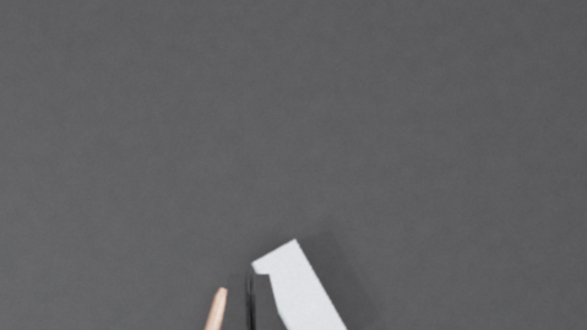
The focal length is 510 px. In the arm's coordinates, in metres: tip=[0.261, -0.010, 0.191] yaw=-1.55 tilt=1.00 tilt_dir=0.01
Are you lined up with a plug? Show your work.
Plug: pixel (212, 326)
Spot straight below the gripper: (233, 281)
Error right in the picture ≈ -0.018 m
Error up in the picture ≈ -0.035 m
Picture right, in the arm's axes = (cos(yaw), sin(yaw)) = (cos(-1.55), sin(-1.55)) = (0.021, -1.000)
Picture up, in the arm's axes = (-sin(yaw), cos(yaw)) = (1.000, 0.021)
Move = error right × picture right + error up × picture up = -0.018 × (0.021, -1.000) + (-0.035) × (1.000, 0.021) = (-0.035, 0.017) m
Target = tip + move = (0.261, -0.010) + (-0.035, 0.017) = (0.226, 0.007) m
Length of the move = √((-0.035)² + 0.017²) = 0.039 m
Lined up (within 0.02 m)? 0.039 ≥ 0.02, so no
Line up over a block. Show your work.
Block: pixel (304, 304)
Spot straight below the gripper: (233, 281)
Error right in the picture ≈ 0.053 m
Error up in the picture ≈ -0.018 m
Picture right, in the arm's axes = (cos(yaw), sin(yaw)) = (cos(-1.55), sin(-1.55)) = (0.021, -1.000)
Picture up, in the arm's axes = (-sin(yaw), cos(yaw)) = (1.000, 0.021)
Move = error right × picture right + error up × picture up = 0.053 × (0.021, -1.000) + (-0.018) × (1.000, 0.021) = (-0.017, -0.053) m
Target = tip + move = (0.261, -0.010) + (-0.017, -0.053) = (0.244, -0.063) m
Length of the move = √((-0.017)² + (-0.053)²) = 0.056 m
Lined up before the move (within 0.02 m)? 0.056 ≥ 0.02, so no
